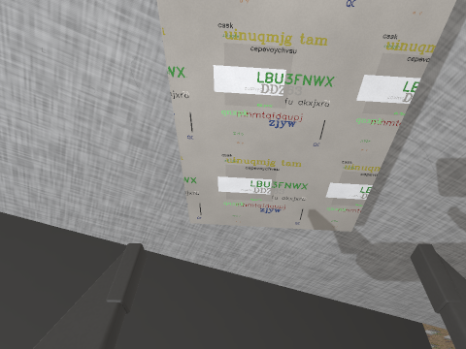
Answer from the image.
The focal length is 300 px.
<question>how far forward must the claw go to be level with the book
I need it in m. Format: JSON</question>
<answer>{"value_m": 0.106}</answer>
<question>How far apart sideways are the gripper tips and the point at <133, 195>, and in what direction, in m? Format: JSON Positive means right.</question>
<answer>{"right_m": -0.128}</answer>
<question>Find the distance between the point at <133, 195> and the camera. I need it in m. Format: JSON</question>
<answer>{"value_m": 0.291}</answer>
<question>Determine the left-right offset of the book from the fingertips. I need it in m. Format: JSON Positive means right.</question>
<answer>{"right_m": 0.014}</answer>
